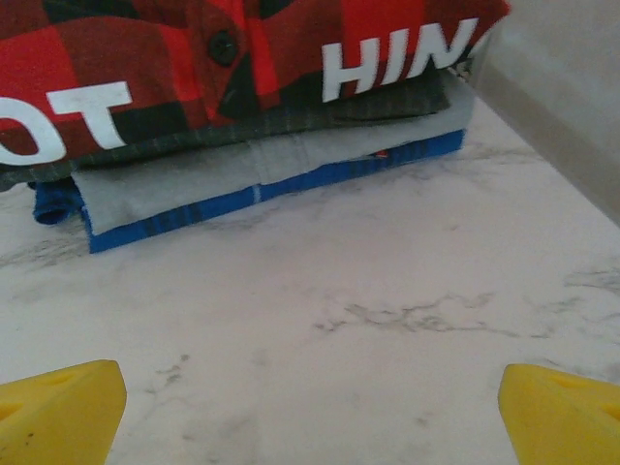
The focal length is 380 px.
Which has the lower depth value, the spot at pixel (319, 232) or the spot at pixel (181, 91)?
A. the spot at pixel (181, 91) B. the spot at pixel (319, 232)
A

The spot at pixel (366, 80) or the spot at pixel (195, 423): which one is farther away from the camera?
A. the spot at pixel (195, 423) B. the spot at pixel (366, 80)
B

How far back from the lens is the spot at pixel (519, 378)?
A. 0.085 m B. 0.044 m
A

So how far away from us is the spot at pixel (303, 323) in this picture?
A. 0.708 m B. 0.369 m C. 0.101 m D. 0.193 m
D

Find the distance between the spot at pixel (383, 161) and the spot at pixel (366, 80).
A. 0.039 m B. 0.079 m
B

